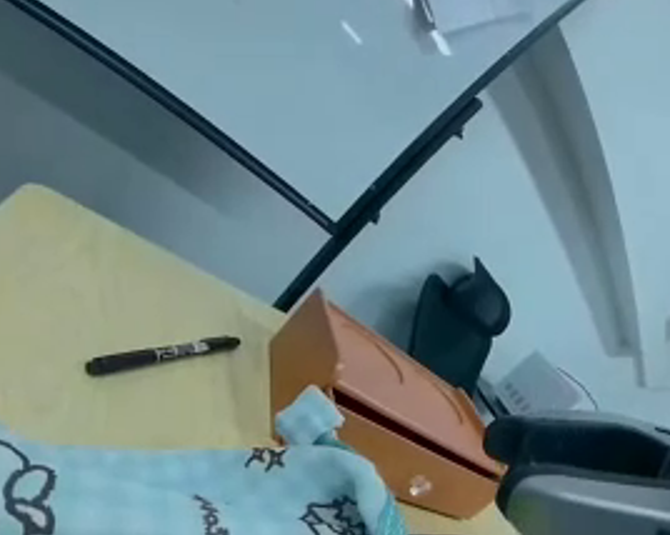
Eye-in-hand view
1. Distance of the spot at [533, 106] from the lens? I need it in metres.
0.943 metres or so.
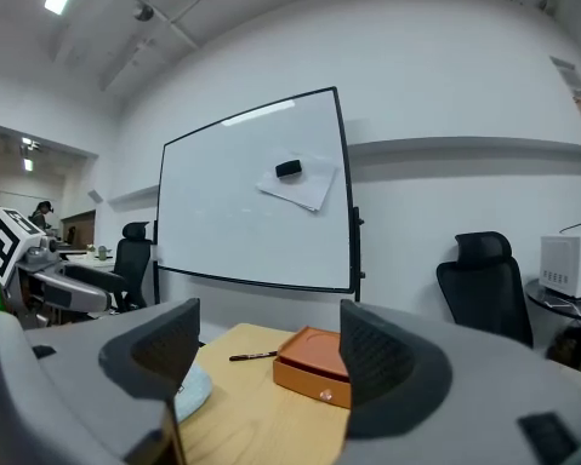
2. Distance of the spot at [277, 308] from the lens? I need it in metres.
1.074 metres or so.
